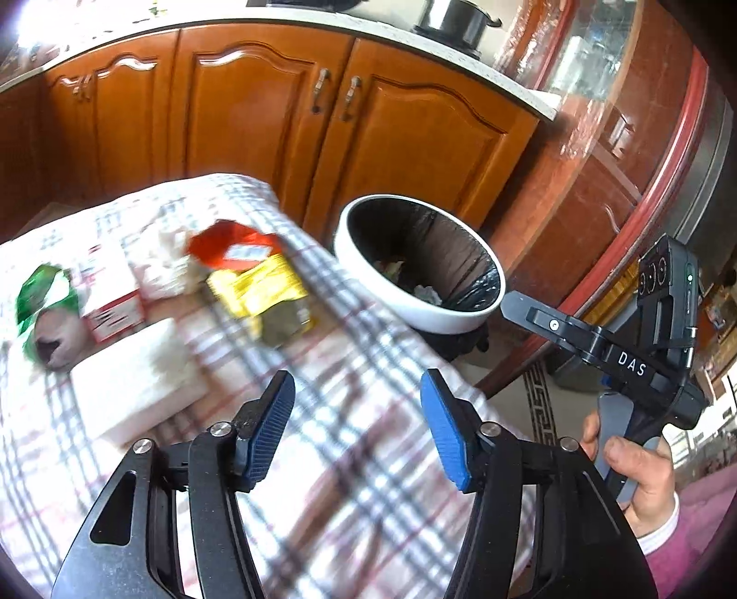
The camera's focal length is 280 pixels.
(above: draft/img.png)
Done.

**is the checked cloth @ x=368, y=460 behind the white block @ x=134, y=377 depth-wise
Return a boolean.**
True

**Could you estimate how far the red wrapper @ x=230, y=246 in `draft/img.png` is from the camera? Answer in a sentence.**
I'd say 7.4 inches.

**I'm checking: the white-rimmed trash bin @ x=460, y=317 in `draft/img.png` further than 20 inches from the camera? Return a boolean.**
False

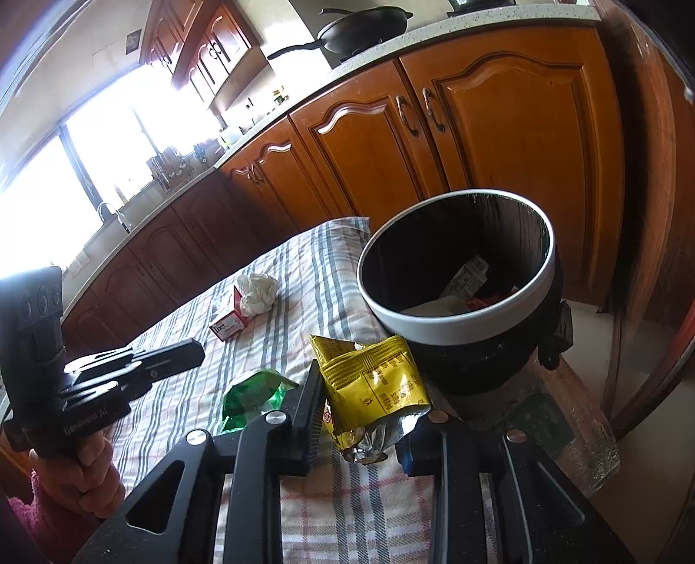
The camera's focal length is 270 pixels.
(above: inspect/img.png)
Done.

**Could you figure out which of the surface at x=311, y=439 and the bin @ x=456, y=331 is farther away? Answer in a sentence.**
The bin @ x=456, y=331, it's more distant.

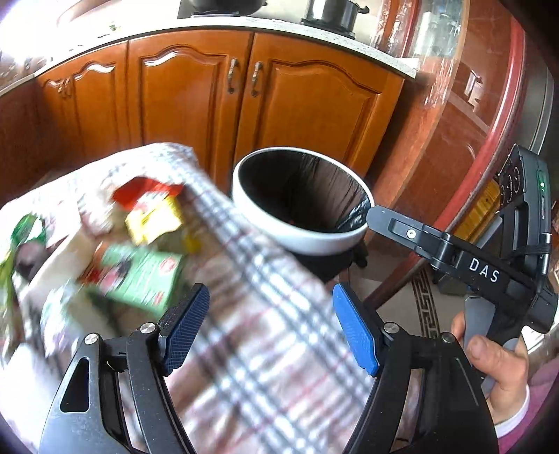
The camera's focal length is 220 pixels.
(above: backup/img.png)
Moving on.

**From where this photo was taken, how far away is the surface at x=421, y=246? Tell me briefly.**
4.1 inches.

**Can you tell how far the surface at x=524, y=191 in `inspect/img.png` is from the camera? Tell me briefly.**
About 18.9 inches.

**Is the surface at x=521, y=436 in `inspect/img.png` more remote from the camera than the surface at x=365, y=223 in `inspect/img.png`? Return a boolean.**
False

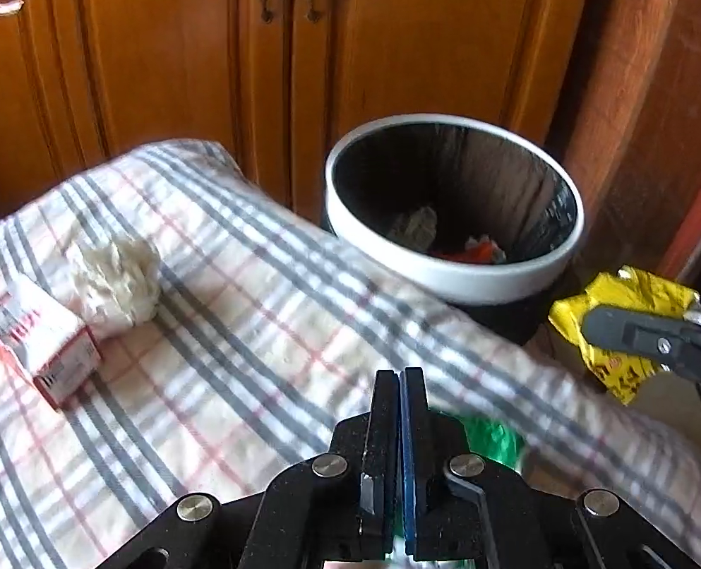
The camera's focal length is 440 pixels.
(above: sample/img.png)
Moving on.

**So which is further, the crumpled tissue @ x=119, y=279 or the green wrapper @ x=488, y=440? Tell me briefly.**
Probably the crumpled tissue.

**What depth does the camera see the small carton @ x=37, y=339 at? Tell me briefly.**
Maybe 7.6 inches.

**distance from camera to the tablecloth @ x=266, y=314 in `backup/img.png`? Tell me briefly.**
6.7 inches, roughly.

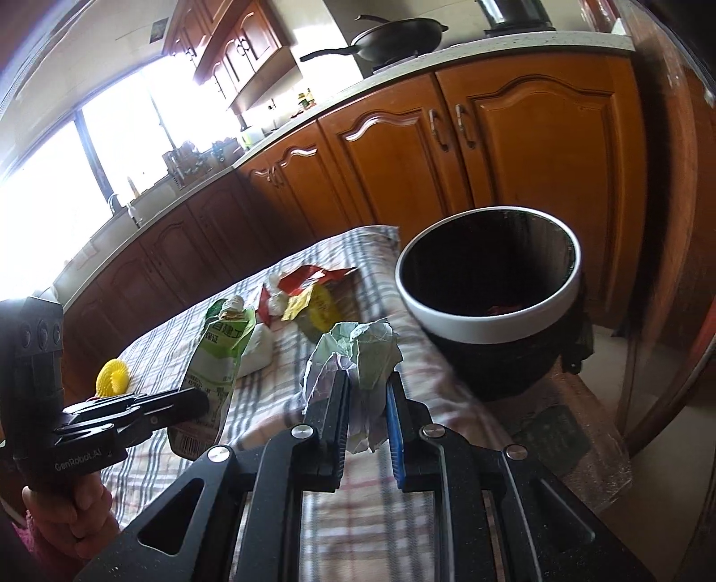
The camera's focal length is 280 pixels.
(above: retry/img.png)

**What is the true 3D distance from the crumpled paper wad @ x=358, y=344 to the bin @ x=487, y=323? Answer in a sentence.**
They're about 5.0 inches apart.

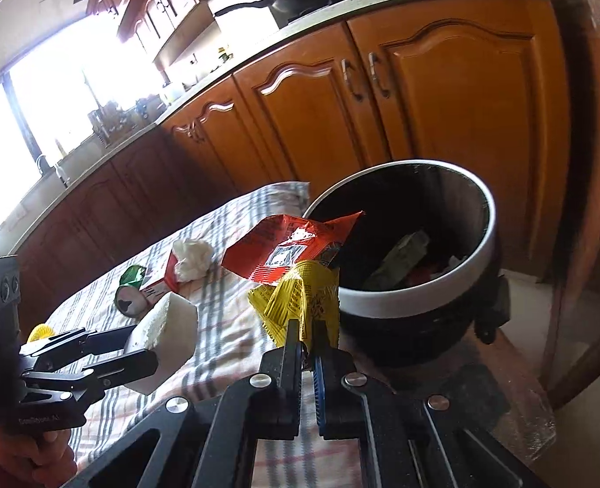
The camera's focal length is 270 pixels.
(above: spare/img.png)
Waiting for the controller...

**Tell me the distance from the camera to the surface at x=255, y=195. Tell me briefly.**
About 17.4 inches.

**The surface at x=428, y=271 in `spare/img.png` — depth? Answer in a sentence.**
The camera is 12.9 inches from the surface at x=428, y=271 in `spare/img.png`.

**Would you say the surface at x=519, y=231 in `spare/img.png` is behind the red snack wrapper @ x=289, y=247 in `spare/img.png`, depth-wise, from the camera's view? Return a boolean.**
True

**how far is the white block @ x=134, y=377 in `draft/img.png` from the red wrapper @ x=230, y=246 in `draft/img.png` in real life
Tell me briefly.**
Around 4.4 inches.

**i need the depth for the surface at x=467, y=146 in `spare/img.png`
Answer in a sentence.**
It's about 19.1 inches away.

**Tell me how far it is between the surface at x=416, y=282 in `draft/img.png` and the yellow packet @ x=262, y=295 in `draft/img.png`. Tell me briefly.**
Roughly 12.1 inches in a straight line.

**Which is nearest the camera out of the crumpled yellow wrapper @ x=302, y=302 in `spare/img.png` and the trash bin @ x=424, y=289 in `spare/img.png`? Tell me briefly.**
the crumpled yellow wrapper

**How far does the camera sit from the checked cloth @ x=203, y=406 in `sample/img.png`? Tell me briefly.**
Somewhere near 8.2 inches.

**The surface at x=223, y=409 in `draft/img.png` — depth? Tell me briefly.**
Maybe 6.0 inches.

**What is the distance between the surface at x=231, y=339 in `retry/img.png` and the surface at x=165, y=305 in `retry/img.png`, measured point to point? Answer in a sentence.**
That's roughly 60.5 inches.

